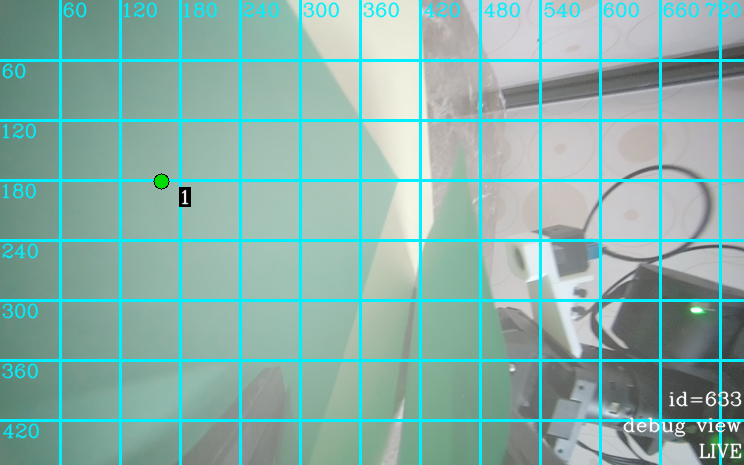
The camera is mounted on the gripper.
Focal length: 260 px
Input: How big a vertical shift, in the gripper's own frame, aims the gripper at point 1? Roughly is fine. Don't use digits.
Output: up by sixty-eight millimetres
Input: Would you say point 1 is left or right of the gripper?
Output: left
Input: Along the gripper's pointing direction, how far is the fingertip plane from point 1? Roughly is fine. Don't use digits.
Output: six millimetres
